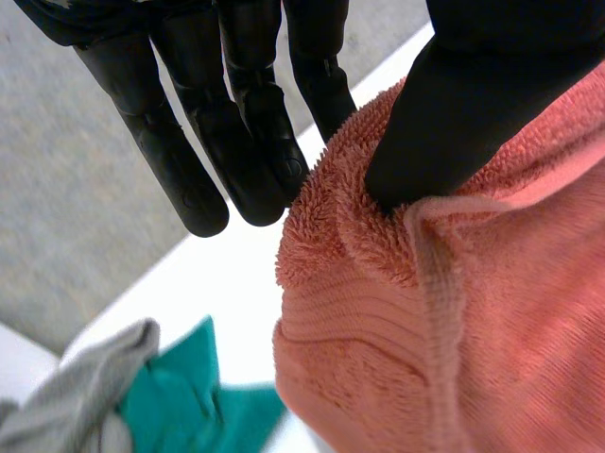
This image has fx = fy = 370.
is the spot at pixel (84, 436) more distant from the lens than the spot at pixel (19, 182)
no
the depth at the spot at pixel (164, 253)?
Maybe 66.9cm.
How far away does the spot at pixel (160, 434) sit from the point where this was shot?
28.7cm.
